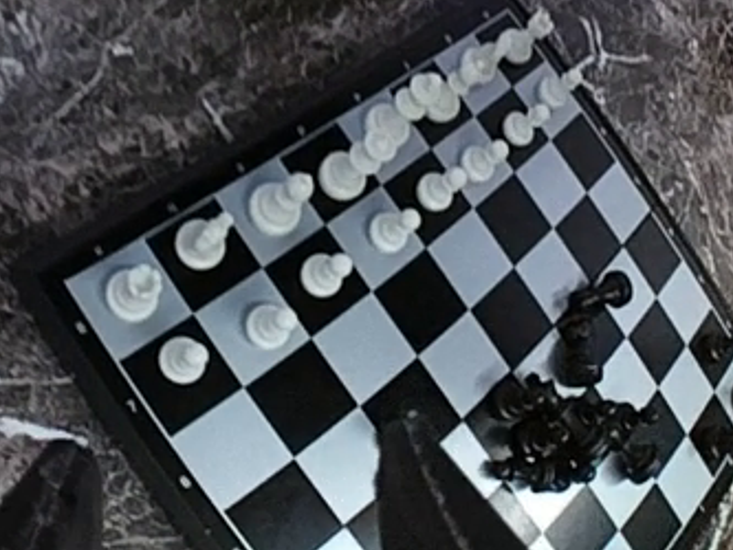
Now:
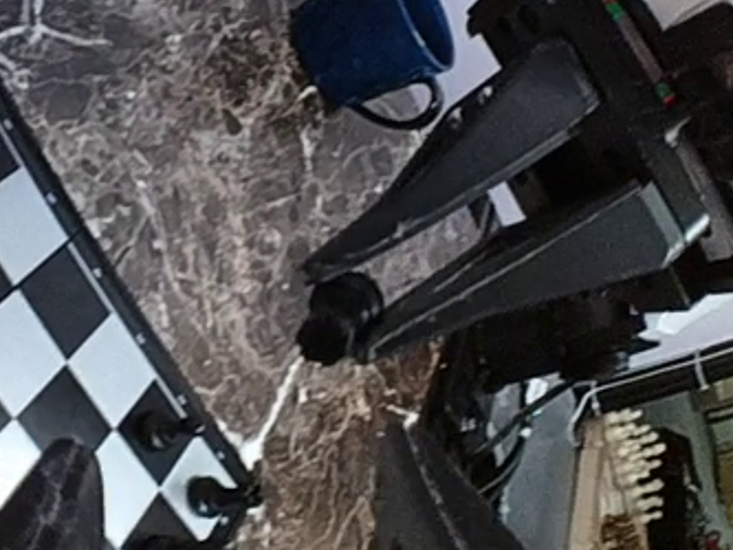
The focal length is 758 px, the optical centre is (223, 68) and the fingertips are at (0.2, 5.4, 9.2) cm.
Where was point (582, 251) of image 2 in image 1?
out of view
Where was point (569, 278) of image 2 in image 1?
out of view
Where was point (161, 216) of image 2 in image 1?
[704, 187]
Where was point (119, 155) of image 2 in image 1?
[671, 143]
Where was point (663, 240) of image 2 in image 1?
out of view
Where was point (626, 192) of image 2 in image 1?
out of view
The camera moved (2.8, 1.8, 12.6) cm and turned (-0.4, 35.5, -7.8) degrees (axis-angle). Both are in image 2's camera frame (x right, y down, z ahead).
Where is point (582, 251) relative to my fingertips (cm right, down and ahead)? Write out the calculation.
Same point in image 1: out of view, so can't triangulate
Estimated depth ≈ 15.1 cm
Right of the camera ≈ 7.9 cm
Down from the camera ≈ 4.0 cm
From the fingertips = (right, down, depth) − fingertips = (7.9, 4.0, 15.1) − (0.2, 5.4, 9.2) = (7.7, -1.4, 5.9) cm
If I closed now, would that point be between the fingertips? no
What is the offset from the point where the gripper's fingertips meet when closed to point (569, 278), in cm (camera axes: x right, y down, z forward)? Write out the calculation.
Same point in image 1: out of view, so can't triangulate
Estimated depth ≈ 15.1 cm
Right of the camera ≈ 7.6 cm
Down from the camera ≈ 4.6 cm
From the fingertips = (right, down, depth) − fingertips = (7.6, 4.6, 15.1) − (0.2, 5.4, 9.2) = (7.4, -0.8, 5.9) cm
If I closed now, would that point be between the fingertips? no
